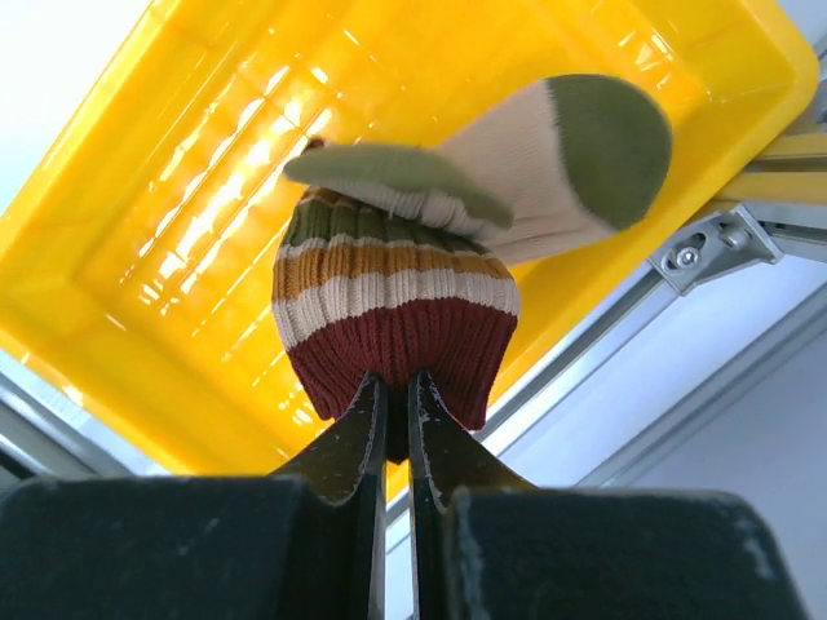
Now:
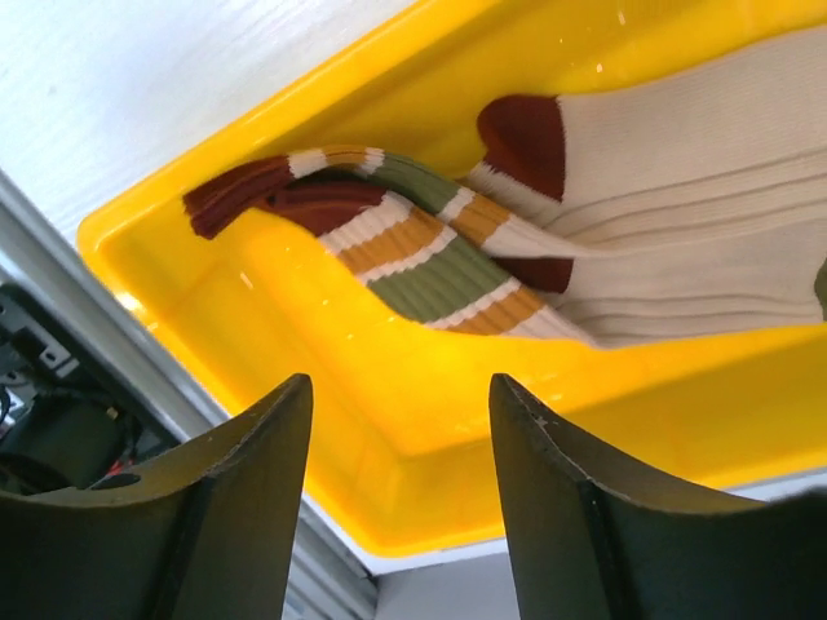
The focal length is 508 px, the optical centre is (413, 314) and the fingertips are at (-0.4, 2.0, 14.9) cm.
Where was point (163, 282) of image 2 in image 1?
[39, 327]
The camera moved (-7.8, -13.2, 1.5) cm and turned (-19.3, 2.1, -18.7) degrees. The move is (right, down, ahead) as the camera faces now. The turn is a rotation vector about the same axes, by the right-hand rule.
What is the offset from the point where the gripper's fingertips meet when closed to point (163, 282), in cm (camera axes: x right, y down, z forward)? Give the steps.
Same point in image 1: (39, 327)
Lens distortion: small
Without the rotation = (39, 327) rotated by (19.3, -2.1, 18.7) degrees = (19, 7)
Disparity in y = 7 - 282 = -275 px
Pixels from centre = 7 - 314 = -307 px
Depth = (focal length * move down - pixels from centre * move ahead) / disparity = (508 * (-13.2) - (-307) * 1.5) / (-275) = (-6705.6 - (-460.5)) / (-275) = -6245.1 / (-275) = 22.7 cm
Right of the camera = (x - centre x) * depth / focal length = (163 - 413) * 22.7 / 508 = -11.2 cm
Down from the camera = (y - centre y) * depth / focal length = (282 - 314) * 22.7 / 508 = -1.4 cm
Offset = (right, down, depth) - fingertips = (-11.2, -1.4, 22.7) - (-0.4, 2.0, 14.9) = (-10.8, -3.4, 7.8) cm
Between the fingers? no
